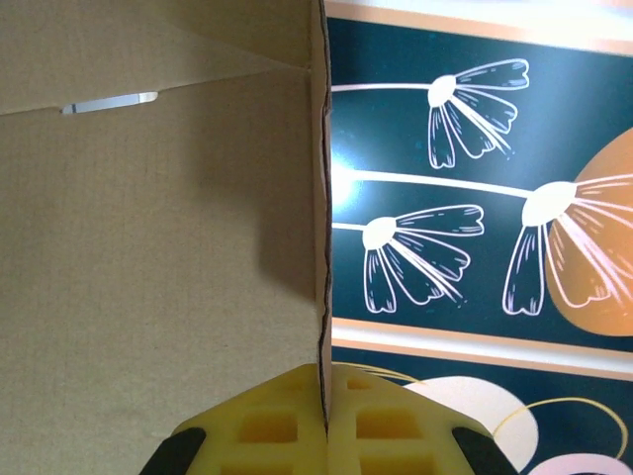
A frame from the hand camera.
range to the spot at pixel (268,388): 7.8 cm
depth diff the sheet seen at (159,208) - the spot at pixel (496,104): -22.8 cm
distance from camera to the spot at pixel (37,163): 13.3 cm
